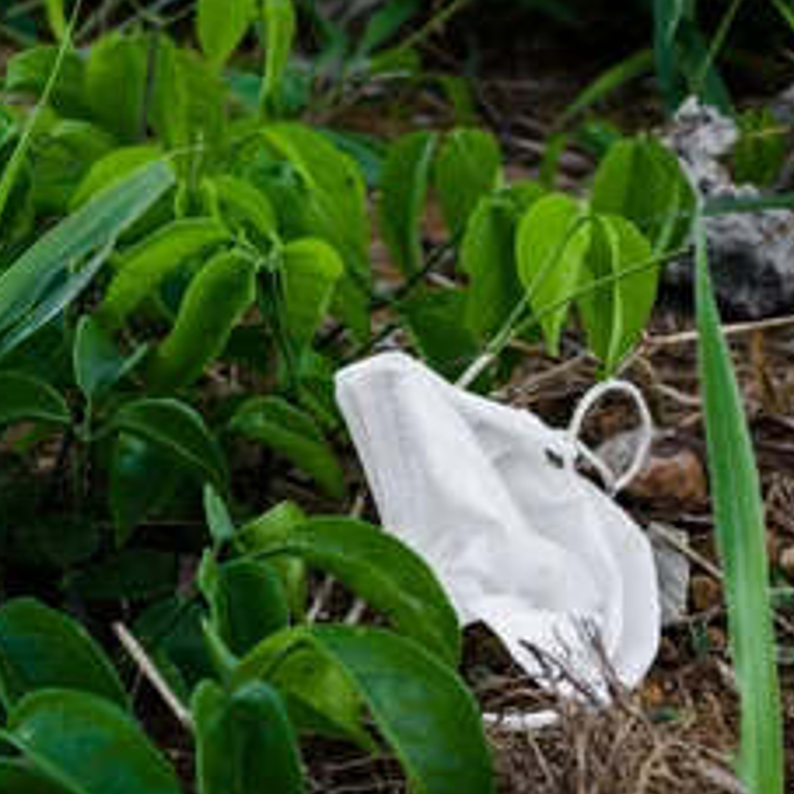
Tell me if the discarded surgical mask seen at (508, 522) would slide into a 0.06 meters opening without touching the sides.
no
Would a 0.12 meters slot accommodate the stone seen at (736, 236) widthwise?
yes
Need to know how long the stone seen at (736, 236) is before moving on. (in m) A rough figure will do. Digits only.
0.1
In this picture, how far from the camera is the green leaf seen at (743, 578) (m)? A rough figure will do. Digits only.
1.1
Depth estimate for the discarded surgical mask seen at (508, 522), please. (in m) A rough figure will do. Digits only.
1.3
